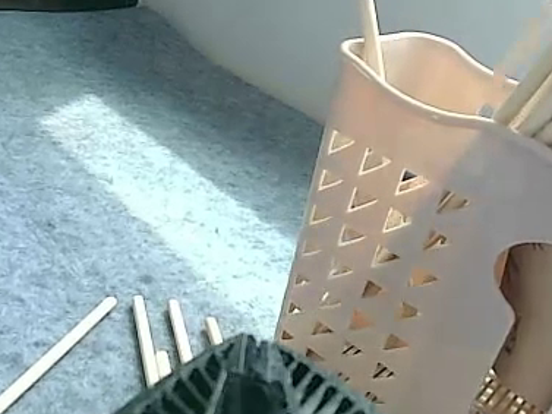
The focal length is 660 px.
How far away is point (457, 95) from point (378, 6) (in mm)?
301

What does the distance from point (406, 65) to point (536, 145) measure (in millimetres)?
93

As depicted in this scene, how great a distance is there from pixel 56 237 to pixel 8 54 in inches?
11.23

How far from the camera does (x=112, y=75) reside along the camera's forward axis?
0.596 m

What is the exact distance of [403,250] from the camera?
0.758ft

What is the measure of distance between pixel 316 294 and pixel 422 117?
3.51 inches

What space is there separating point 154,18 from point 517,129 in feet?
2.128

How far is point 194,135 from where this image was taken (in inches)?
20.78

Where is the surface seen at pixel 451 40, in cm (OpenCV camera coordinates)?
(13.7, -13.0, 51.4)

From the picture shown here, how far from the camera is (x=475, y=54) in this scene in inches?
19.84

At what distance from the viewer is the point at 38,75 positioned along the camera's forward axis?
559 millimetres

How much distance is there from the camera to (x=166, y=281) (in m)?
0.356

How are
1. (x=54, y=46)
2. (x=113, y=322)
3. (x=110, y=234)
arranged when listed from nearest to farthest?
(x=113, y=322), (x=110, y=234), (x=54, y=46)

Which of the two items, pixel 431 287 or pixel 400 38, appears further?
pixel 400 38

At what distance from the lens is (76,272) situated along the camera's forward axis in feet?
1.131

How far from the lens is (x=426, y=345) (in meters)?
0.237

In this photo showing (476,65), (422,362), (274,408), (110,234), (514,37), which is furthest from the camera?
(514,37)

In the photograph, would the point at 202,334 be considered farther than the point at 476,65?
Yes

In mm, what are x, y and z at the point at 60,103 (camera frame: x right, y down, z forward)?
(-166, -80, 521)

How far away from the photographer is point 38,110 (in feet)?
1.647

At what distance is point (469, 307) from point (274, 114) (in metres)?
0.408

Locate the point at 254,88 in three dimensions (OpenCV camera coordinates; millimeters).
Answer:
(-21, -117, 654)

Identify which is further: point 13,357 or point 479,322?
point 13,357
